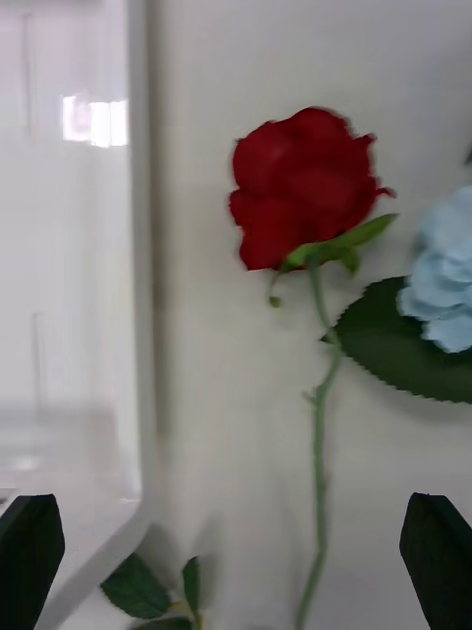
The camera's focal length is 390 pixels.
1. How far off is the point at (106, 584) from whoever took this picture, in millimetres? Return JSON.
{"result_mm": 252}
2. Where along the depth axis is the point at (58, 81), counting from the camera, in millimetres? Return JSON.
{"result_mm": 234}
3. Camera distance of the point at (37, 133), in millimetres? Return JSON.
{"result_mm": 236}
4. distance camera the point at (414, 276)
In millimetres, please. Return JSON.
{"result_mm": 215}
5. depth from camera for the point at (140, 218)
In millimetres, please. Return JSON.
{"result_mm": 211}
6. What's the depth of the point at (377, 133) in this frame, in millimetres? Return JSON.
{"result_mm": 232}
